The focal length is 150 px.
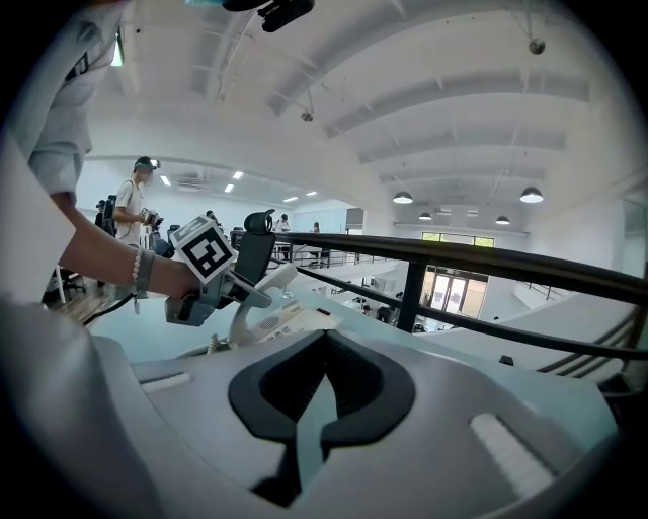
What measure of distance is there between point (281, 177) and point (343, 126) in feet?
6.552

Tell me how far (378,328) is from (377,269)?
6.080 metres

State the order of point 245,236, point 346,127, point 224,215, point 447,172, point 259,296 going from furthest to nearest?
point 224,215 → point 447,172 → point 346,127 → point 245,236 → point 259,296

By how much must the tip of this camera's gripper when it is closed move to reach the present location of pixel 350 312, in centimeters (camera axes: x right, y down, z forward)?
(9.2, 14.6, 41.2)

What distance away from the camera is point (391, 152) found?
12.270 ft

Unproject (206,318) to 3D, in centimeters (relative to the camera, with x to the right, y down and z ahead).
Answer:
(-19.8, 10.3, 20.4)

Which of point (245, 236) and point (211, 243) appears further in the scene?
point (245, 236)

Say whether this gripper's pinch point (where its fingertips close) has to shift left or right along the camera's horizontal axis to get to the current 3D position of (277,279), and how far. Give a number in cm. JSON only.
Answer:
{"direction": "left", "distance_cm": 9.1}

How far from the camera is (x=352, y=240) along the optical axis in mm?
627

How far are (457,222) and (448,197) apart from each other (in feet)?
3.384

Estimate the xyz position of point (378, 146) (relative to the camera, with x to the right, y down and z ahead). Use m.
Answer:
(1.475, -3.154, 3.731)

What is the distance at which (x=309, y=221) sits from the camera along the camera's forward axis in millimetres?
5794

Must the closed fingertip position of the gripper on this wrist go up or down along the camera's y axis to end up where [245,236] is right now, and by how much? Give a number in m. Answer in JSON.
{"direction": "up", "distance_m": 0.204}

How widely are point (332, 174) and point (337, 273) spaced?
2.906 m

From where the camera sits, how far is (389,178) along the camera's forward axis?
528.2 centimetres

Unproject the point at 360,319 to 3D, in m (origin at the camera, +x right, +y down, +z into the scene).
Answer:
(0.110, 0.205, 0.467)

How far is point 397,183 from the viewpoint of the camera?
5348 mm

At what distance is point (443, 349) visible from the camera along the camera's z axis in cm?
30.6

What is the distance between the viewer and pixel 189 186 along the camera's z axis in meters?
4.387

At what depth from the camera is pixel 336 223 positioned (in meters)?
5.746

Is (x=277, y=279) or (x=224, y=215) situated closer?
(x=277, y=279)

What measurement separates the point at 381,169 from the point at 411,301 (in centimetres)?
561.1

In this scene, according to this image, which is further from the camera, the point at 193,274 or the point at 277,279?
the point at 277,279

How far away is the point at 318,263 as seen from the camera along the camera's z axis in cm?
462.5

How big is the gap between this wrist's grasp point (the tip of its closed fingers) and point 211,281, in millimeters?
179

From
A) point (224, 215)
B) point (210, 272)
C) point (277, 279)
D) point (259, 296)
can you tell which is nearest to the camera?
point (210, 272)

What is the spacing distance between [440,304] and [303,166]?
8.050 m
